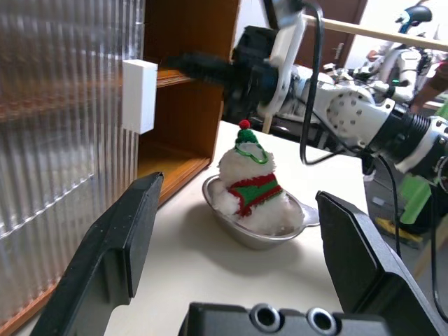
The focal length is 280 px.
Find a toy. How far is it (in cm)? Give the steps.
Pixel: (248, 194)
Edges: (214, 204), (273, 173)
Apparent span = √((273 - 214)² + (204 - 173)²) = 67 px
True span ≈ 8.0 cm
Depth = focal length × true span / apparent span = 280 × 8.0 / 67 = 33.4 cm
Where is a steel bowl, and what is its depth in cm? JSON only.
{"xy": [254, 241], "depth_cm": 31.5}
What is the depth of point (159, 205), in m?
0.373
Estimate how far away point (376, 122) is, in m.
0.288
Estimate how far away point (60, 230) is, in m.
0.199
